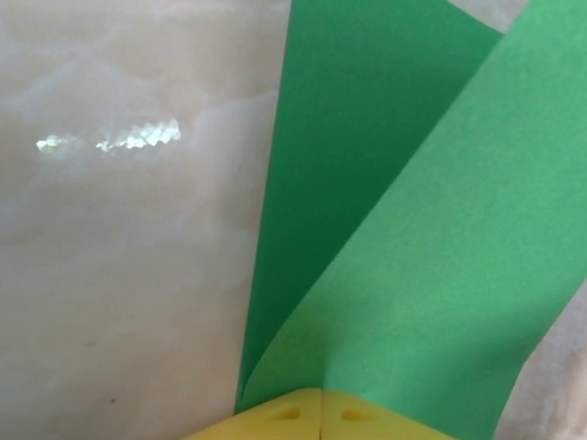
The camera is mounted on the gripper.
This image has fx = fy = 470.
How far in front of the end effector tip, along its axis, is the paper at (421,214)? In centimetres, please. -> 2.1
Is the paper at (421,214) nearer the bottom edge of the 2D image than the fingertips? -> no
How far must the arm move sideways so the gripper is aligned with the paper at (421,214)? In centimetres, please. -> right 2.0
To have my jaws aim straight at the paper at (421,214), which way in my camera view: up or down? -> up
